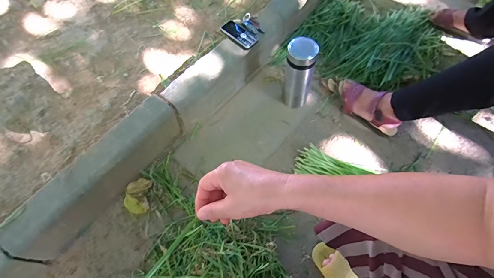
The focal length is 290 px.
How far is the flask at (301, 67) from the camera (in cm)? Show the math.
Opposite edges: (305, 36), (291, 108)
Real size across the line of sight ≈ 22.3 cm
Apparent size = √((305 - 291)² + (108 - 36)²) = 73 px
Distance = focal length × real size / apparent size = 290 × 22.3 / 73 = 88.6 cm
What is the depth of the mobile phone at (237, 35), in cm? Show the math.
Opposite edges: (223, 24), (254, 45)
Real size across the line of sight ≈ 11.9 cm
Apparent size = √((254 - 223)² + (45 - 24)²) = 37 px
Distance = focal length × real size / apparent size = 290 × 11.9 / 37 = 93.3 cm
